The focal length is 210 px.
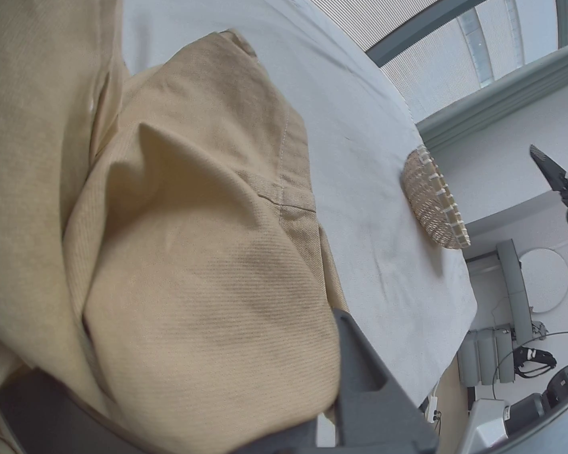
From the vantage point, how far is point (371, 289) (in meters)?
0.23

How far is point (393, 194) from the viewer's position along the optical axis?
13.93 inches

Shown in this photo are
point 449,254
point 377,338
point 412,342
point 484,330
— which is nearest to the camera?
point 377,338

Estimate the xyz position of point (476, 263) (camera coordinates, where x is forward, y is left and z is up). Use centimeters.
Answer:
(161.1, -199.9, -45.0)

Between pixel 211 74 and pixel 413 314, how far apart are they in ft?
1.27

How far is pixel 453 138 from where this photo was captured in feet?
4.42

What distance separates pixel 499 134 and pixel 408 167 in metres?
1.82

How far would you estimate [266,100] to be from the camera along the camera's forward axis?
0.15m

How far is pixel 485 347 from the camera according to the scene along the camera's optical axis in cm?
127.6

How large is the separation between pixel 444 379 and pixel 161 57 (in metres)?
2.21

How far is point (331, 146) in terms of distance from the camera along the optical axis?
0.905 feet

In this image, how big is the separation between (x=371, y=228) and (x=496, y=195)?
182.8 centimetres

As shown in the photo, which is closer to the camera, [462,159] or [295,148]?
[295,148]

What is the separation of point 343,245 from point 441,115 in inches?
68.77

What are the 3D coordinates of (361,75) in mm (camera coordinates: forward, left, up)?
(537, -239, 496)

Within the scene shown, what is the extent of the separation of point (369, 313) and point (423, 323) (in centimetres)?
17.1

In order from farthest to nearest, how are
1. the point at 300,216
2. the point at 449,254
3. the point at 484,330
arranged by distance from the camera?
the point at 484,330 → the point at 449,254 → the point at 300,216

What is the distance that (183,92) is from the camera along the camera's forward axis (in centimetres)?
11.7

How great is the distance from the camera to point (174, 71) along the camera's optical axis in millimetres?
116

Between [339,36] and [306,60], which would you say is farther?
[339,36]

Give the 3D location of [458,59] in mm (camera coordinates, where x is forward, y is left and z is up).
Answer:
(805, -1148, 1133)

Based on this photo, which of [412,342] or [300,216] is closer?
[300,216]

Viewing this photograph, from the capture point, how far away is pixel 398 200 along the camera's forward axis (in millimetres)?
361
